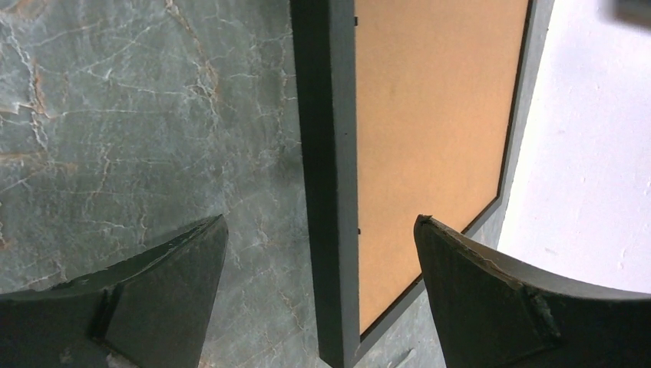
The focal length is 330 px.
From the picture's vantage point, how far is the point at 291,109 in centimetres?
17.4

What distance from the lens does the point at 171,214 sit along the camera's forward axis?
0.457 feet

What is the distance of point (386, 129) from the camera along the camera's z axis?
0.749ft

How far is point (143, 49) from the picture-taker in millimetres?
117

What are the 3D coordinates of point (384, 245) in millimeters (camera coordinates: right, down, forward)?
(49, 49, 268)

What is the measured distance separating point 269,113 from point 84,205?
8.7 centimetres

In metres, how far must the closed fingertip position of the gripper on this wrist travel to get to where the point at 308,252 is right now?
0.068

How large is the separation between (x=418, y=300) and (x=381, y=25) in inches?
11.70

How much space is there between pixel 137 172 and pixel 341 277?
4.99 inches

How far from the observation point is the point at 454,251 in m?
0.104

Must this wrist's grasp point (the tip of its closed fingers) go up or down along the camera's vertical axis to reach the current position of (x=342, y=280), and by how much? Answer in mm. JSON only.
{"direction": "down", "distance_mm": 42}

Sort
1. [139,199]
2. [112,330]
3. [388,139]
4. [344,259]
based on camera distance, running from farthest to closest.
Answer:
[388,139] > [344,259] > [139,199] > [112,330]

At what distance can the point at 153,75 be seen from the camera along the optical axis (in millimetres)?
122

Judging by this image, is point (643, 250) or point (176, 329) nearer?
point (176, 329)

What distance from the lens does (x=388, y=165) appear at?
241 millimetres

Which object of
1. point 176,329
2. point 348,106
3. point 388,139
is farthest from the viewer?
point 388,139

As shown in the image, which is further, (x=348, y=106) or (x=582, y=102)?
(x=582, y=102)

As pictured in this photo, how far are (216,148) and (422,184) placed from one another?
0.647 ft

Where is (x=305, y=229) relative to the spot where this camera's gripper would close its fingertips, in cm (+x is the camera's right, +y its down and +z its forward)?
(-1.0, 1.1, 5.5)

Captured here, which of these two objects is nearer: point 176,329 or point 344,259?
point 176,329

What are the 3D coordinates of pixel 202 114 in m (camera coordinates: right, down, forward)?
(-0.051, -0.030, 0.139)

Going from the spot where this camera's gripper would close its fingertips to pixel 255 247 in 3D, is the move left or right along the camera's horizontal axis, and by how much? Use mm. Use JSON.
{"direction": "left", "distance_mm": 35}

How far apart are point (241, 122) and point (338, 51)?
0.183 ft

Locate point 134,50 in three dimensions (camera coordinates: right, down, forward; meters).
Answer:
(-0.066, -0.047, 0.115)

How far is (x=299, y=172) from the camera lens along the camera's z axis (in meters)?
0.188

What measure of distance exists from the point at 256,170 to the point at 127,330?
10.2 cm

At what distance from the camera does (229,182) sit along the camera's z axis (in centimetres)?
15.6
